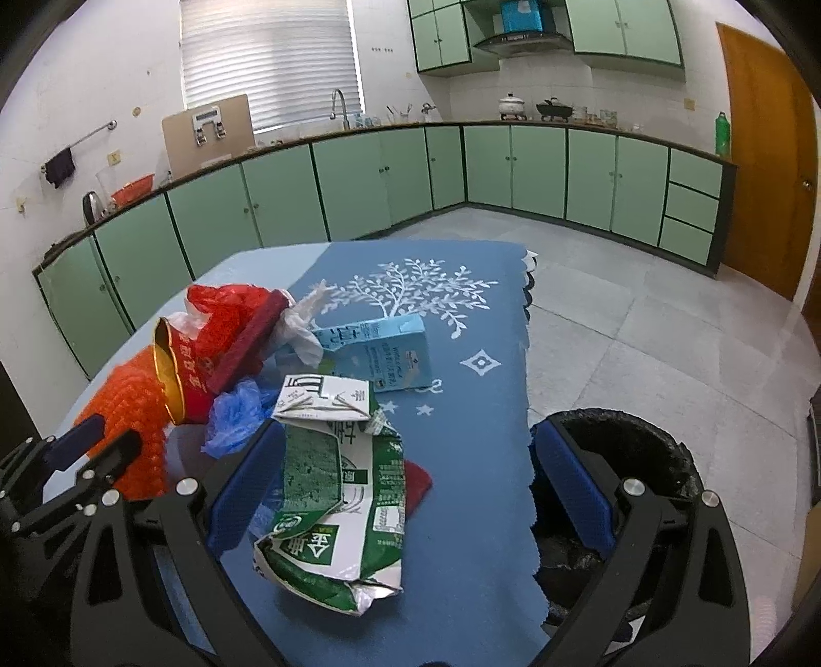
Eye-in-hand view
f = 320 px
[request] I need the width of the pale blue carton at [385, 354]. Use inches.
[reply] Roughly 2.9 in
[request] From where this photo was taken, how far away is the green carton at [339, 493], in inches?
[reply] Roughly 5.9 in
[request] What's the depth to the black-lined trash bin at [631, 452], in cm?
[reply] Roughly 39.9 cm
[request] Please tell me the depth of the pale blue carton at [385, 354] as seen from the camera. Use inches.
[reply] Roughly 9.2 in
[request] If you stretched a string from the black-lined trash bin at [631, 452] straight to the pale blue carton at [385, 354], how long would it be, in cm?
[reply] Roughly 45.1 cm
